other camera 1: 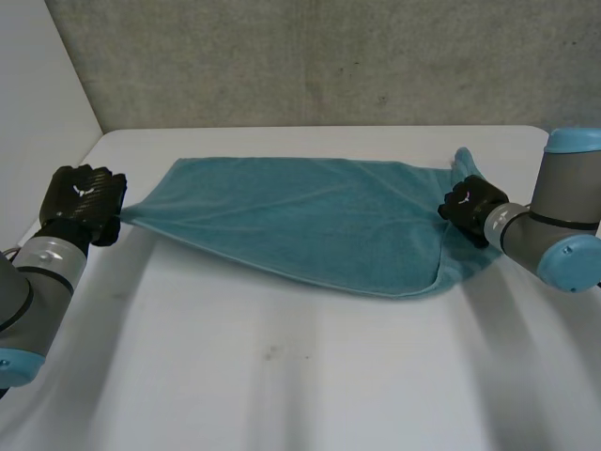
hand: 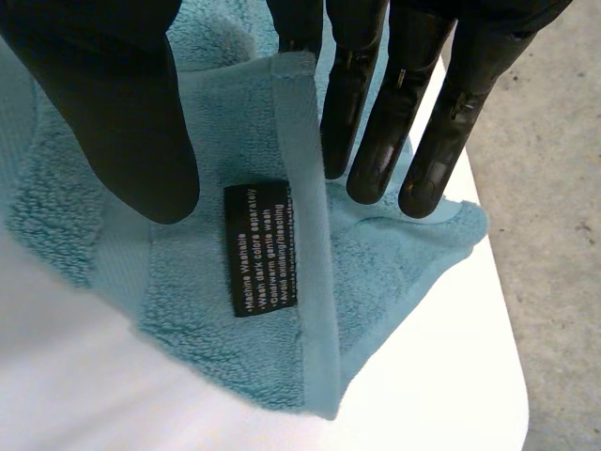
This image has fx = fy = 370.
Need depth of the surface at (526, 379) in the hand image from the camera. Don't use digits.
fifty centimetres
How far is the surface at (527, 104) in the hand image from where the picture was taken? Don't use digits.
forty-six centimetres
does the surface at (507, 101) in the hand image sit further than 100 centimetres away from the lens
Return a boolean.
false
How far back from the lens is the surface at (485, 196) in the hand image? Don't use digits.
fifty centimetres
